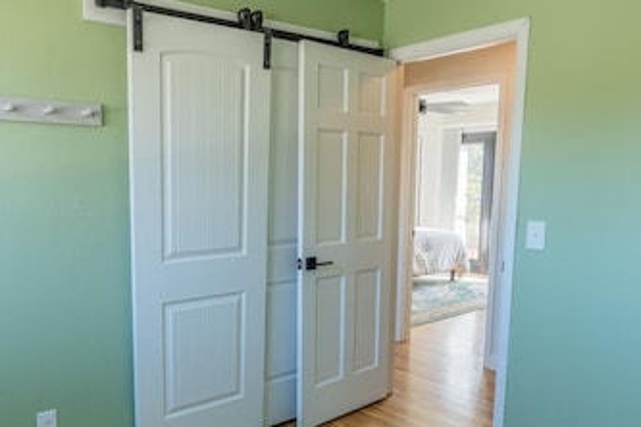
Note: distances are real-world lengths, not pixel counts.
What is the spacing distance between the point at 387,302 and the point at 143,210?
1.68 m

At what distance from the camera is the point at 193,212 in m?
2.38

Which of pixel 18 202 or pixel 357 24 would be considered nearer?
pixel 18 202

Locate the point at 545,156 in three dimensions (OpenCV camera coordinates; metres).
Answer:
(1.02, -0.25, 2.65)

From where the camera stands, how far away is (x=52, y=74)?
201 centimetres

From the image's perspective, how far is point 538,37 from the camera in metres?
2.67

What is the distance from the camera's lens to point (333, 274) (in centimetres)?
293

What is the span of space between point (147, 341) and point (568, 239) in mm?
1957

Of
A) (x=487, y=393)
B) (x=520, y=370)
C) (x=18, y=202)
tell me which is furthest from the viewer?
(x=487, y=393)

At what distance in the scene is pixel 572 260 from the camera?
2.57m

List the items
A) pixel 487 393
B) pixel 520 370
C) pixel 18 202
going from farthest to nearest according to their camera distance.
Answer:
pixel 487 393 > pixel 520 370 > pixel 18 202

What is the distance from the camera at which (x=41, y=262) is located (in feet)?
6.53

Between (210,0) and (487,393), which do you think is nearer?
(210,0)

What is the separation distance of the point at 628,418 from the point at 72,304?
2.41 metres

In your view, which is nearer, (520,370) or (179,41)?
(179,41)

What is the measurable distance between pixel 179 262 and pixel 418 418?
1692 mm

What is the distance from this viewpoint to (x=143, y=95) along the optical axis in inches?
86.5

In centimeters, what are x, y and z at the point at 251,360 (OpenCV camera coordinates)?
(-36, 75, 265)

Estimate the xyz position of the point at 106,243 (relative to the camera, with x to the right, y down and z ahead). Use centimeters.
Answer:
(-91, 13, 217)

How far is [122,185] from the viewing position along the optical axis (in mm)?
2199

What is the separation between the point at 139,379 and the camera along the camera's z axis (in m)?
2.25

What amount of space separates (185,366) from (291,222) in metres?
0.93

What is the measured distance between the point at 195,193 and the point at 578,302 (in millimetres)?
1805
